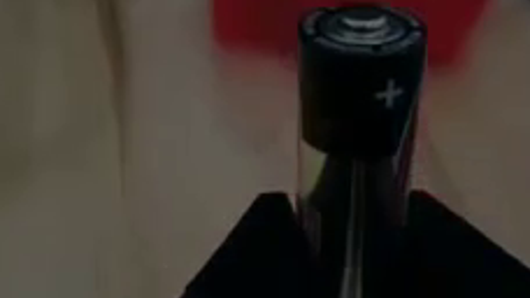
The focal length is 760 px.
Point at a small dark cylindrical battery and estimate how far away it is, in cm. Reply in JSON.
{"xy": [363, 45], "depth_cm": 7.6}
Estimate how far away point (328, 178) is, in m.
0.083
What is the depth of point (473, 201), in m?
0.414
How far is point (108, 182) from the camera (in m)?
0.393
